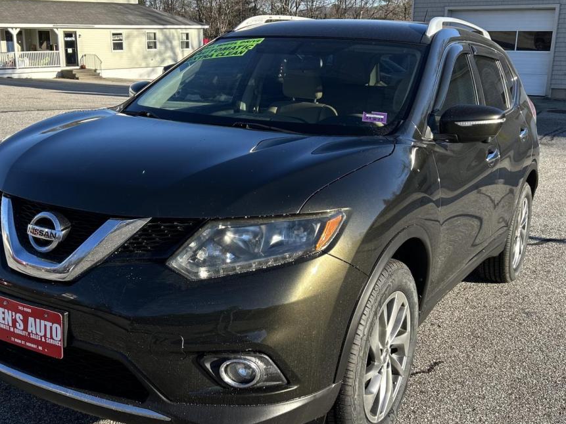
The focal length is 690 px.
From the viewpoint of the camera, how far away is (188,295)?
2.27 metres

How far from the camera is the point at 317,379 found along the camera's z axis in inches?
96.8

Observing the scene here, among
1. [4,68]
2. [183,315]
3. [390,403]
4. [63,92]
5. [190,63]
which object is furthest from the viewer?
[4,68]

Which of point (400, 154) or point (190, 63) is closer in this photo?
point (400, 154)

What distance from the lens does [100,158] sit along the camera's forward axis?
9.01ft

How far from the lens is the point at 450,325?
172 inches

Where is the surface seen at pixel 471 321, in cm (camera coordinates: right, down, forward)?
(119, 69, 444)

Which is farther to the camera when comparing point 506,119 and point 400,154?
point 506,119

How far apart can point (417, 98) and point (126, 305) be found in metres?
1.86

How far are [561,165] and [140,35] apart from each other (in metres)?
36.4

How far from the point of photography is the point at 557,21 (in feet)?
74.9

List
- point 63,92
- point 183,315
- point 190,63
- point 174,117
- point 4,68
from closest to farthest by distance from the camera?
point 183,315
point 174,117
point 190,63
point 63,92
point 4,68

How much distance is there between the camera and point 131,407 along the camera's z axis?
2.34 m

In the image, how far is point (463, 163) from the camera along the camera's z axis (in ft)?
11.8

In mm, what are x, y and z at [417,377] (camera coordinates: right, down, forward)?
(693, 859, 3623)

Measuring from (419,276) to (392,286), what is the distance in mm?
508

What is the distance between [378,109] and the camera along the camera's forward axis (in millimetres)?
3452

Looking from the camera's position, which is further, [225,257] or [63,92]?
[63,92]

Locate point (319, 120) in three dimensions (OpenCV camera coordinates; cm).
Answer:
(18, -46, 346)

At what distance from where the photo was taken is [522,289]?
16.8 feet

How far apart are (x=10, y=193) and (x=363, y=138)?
1.52m

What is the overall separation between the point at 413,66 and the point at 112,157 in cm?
172

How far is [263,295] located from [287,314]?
105 mm
